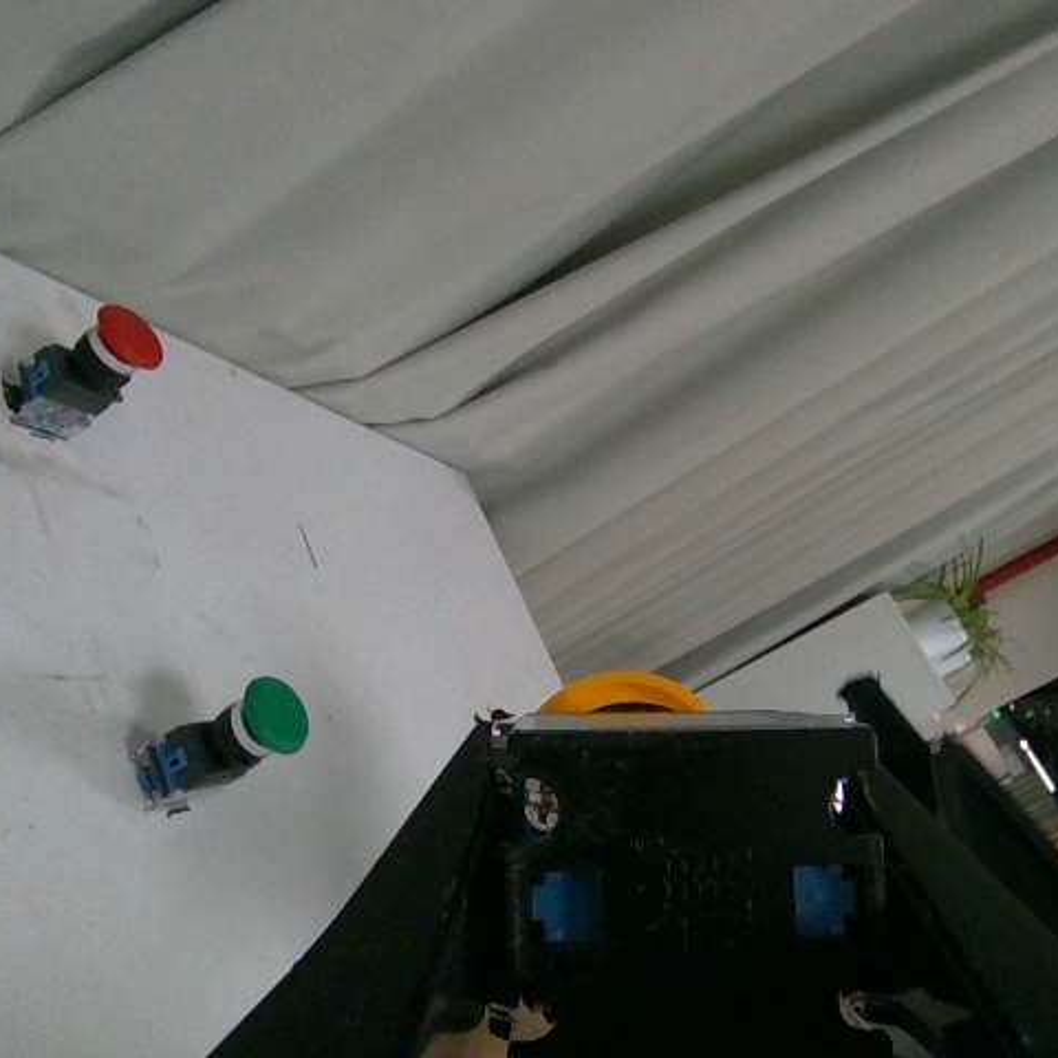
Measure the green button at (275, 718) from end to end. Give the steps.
Actual size: about 3.3 cm
Edges: (275, 679), (275, 750)
Size in pixels = 750 - 679 = 71 px
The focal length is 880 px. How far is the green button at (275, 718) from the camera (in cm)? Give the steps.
Depth = focal length * actual size / size in pixels = 880 * 3.3 / 71 = 40.9 cm
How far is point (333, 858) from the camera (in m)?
0.496
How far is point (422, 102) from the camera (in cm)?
51.1
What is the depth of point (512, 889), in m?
0.076
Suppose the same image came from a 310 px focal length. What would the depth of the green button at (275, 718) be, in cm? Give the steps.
Depth = focal length * actual size / size in pixels = 310 * 3.3 / 71 = 14.4 cm
